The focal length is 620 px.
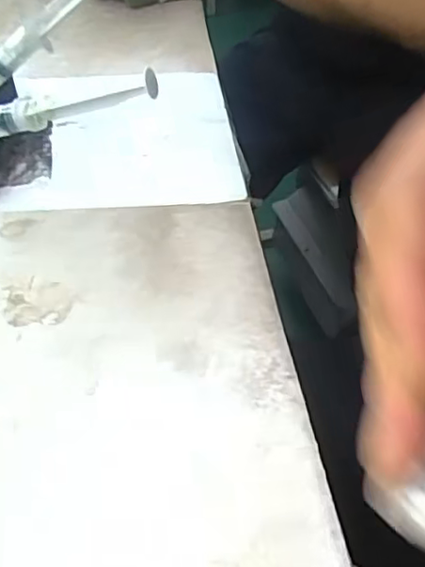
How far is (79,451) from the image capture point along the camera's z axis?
26.7 cm

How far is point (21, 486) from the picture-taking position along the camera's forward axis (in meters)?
0.26

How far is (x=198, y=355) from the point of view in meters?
0.30

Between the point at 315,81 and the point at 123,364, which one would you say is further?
the point at 315,81

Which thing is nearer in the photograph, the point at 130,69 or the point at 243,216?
the point at 243,216

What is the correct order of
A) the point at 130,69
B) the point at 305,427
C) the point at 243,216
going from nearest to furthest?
the point at 305,427
the point at 243,216
the point at 130,69

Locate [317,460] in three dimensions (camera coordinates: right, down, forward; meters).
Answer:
(0.045, 0.076, 0.264)

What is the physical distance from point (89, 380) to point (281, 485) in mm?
102

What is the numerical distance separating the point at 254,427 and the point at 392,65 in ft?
2.11

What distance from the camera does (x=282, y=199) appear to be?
1.32 metres

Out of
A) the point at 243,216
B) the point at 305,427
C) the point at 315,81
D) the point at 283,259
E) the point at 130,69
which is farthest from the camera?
the point at 283,259

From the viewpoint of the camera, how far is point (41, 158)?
432 mm

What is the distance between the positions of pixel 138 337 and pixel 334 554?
136 millimetres

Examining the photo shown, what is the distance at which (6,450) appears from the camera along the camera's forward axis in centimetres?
26.8

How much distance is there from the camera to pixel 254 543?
0.24 m

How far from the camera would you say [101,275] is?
0.35 metres

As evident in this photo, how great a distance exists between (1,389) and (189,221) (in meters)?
0.15

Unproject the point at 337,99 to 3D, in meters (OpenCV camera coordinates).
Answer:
(0.157, -0.231, 0.820)

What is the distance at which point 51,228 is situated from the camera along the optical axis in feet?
1.24

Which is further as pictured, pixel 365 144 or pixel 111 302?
pixel 365 144

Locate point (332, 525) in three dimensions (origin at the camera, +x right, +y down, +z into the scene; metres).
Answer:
(0.048, 0.097, 0.244)

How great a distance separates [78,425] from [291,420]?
9.6 cm

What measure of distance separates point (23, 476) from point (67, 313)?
0.09 m
